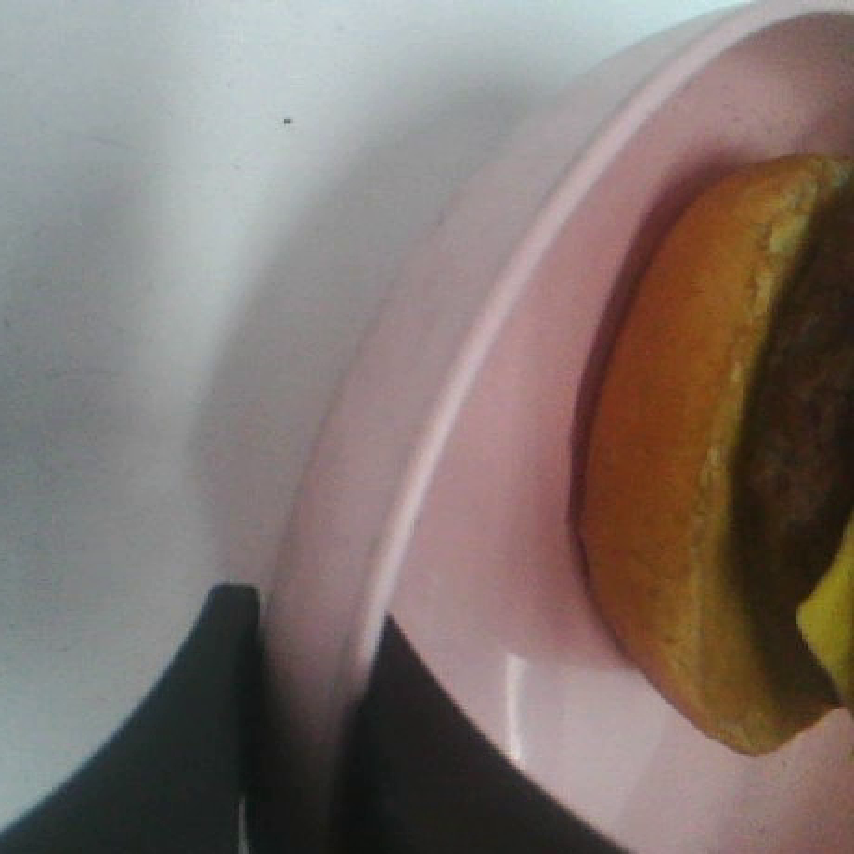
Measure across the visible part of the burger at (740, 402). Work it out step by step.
True size ≈ 9.0 cm
Endpoints: (709, 738), (763, 163)
Size in the image = √((763 − 709)² + (738 − 163)²) = 578 px
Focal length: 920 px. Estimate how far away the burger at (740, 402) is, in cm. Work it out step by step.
Distance from the camera = focal length × true size ÷ size in the image = 920 × 9.0 ÷ 578 = 14.3 cm
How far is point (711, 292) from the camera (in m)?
0.14
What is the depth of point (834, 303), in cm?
13.4
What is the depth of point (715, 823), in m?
0.18
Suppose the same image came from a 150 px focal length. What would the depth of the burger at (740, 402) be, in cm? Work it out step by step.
Distance from the camera = focal length × true size ÷ size in the image = 150 × 9.0 ÷ 578 = 2.3 cm
